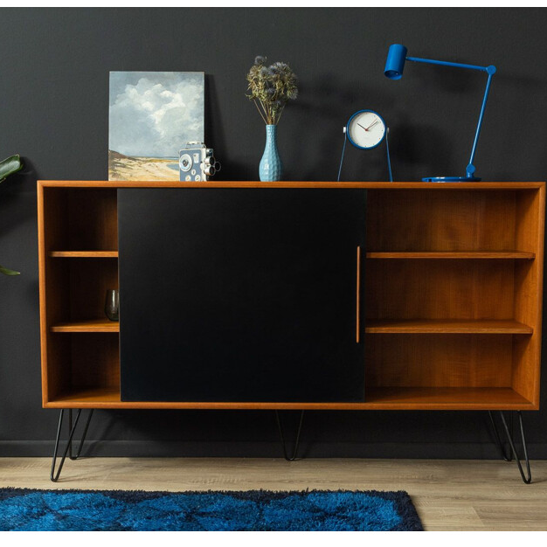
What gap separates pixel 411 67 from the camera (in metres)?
3.22

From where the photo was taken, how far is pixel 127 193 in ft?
9.56

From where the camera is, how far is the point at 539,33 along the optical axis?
3.19 m

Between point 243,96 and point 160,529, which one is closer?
point 160,529

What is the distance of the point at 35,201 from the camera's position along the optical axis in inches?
130

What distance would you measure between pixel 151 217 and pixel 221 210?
317 mm

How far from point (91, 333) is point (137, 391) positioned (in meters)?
0.54

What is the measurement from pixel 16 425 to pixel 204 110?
1879mm

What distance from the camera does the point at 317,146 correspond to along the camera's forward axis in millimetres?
3240

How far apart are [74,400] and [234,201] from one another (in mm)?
1183

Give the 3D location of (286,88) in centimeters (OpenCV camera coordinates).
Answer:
(6, -87, 306)

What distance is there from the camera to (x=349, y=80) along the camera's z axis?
127 inches

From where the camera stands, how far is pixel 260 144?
327 cm

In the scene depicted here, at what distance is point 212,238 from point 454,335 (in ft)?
4.38

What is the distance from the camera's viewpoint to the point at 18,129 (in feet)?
10.8

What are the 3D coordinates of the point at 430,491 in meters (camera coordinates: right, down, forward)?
(0.71, 0.98, 2.92)

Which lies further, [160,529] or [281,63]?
[281,63]

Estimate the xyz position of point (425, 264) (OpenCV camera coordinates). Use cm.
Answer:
(76, -5, 325)

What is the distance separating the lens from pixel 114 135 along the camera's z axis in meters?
3.25

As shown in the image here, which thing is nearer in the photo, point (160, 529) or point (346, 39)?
point (160, 529)

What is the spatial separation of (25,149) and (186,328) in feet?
4.17
